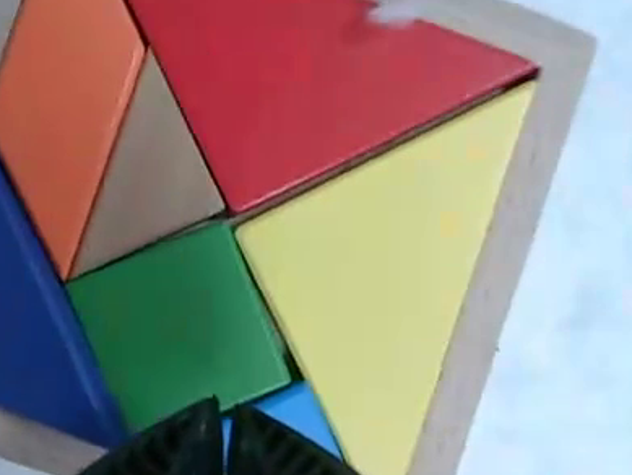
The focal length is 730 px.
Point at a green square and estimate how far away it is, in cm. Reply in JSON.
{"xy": [176, 324], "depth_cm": 14.1}
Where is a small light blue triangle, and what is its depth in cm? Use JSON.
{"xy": [298, 410], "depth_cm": 14.5}
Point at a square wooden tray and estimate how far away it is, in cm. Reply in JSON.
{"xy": [546, 168], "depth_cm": 14.6}
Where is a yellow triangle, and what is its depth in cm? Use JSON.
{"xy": [400, 275], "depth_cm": 14.4}
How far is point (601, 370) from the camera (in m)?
0.16
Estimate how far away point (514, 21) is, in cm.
14.3
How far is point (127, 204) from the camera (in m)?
0.14
